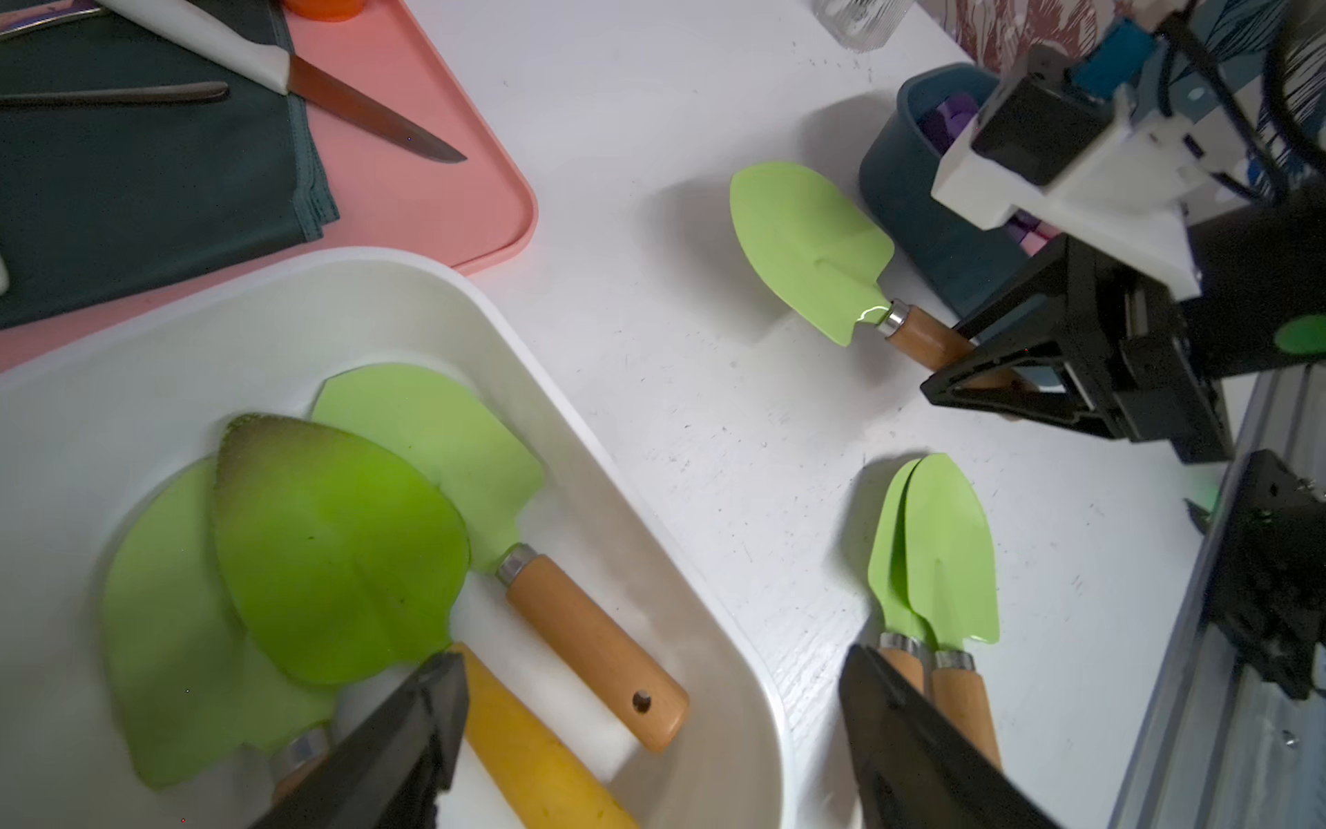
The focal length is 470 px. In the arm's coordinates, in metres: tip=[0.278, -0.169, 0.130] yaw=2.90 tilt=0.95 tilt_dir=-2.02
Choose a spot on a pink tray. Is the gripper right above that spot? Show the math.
Pink tray: at (458, 214)
Where the gripper would land: (588, 659)
Error right in the image: about -0.083 m
Error up in the image: about 0.207 m
Image right, in the arm's axes = (cos(yaw), sin(yaw)) = (cos(2.90), sin(2.90)) = (-0.971, 0.239)
Image up, in the arm's axes = (-sin(yaw), cos(yaw)) = (-0.239, -0.971)
Move = error right * image right + error up * image up = -0.083 * (-0.971, 0.239) + 0.207 * (-0.239, -0.971) = (0.031, -0.221) m
New position = tip + move = (0.278, -0.169) + (0.031, -0.221) = (0.309, -0.390) m
Length of the move = sqrt(0.031^2 + (-0.221)^2) = 0.223 m
Lined up (within 0.02 m)? 0.223 >= 0.02, so no
